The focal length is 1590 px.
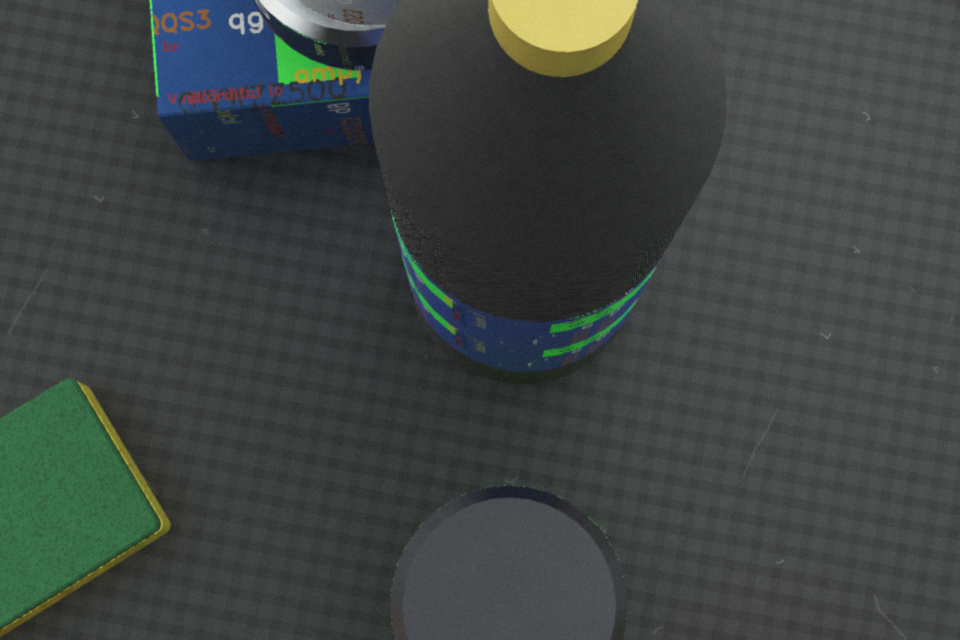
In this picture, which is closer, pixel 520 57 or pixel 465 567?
pixel 520 57

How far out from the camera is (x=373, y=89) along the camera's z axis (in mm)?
387

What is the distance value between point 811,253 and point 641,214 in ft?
0.86

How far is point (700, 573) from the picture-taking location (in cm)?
60.1

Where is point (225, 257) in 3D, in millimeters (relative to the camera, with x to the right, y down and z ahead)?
(-99, -24, 620)

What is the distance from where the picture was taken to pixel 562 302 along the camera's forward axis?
0.43 metres

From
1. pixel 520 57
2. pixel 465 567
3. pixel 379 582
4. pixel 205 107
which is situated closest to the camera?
pixel 520 57

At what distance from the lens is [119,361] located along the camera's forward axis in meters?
0.61

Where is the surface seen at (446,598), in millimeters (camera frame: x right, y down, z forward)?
(-10, 86, 491)

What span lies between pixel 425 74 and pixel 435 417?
0.871ft

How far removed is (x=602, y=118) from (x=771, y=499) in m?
0.30

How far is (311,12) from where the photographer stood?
0.53m

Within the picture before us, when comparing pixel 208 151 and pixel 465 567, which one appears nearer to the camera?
pixel 465 567

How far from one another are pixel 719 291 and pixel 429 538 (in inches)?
7.20

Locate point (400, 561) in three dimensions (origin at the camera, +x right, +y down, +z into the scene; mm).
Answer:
(-25, 76, 496)

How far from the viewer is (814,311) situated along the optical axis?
0.62m

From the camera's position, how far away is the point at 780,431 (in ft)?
2.00

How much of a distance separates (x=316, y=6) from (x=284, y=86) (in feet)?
0.17

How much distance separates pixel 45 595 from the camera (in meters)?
0.57

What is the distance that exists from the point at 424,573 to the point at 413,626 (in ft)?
0.05

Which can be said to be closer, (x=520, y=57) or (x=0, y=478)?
(x=520, y=57)

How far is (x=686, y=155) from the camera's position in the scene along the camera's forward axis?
14.70 inches

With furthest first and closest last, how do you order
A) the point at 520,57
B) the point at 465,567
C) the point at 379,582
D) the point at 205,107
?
the point at 379,582 → the point at 205,107 → the point at 465,567 → the point at 520,57
